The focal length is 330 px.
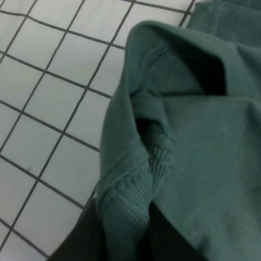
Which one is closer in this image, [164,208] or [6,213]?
[164,208]

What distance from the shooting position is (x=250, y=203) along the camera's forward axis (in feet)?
0.602

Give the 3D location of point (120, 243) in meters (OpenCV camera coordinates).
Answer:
(-0.003, 0.031, 0.089)

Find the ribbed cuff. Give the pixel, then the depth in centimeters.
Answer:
(124, 213), 8.9 centimeters

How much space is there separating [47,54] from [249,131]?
0.239 meters

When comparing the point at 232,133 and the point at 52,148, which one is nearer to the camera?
the point at 232,133

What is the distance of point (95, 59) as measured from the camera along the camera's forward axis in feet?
1.062

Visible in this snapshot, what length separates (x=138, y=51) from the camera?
6.93 inches

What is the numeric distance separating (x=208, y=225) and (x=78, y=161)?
13.4cm

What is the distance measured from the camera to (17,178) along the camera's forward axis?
0.978 feet

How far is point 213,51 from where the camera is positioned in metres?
0.191

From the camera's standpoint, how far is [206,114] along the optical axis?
19.5 centimetres

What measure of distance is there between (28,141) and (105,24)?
141mm

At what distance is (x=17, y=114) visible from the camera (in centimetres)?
33.3

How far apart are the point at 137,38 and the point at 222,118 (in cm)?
6.9

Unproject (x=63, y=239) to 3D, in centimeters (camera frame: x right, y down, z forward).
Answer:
(-5.3, 8.6, 25.7)

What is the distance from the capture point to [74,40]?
0.345 metres

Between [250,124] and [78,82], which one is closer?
[250,124]
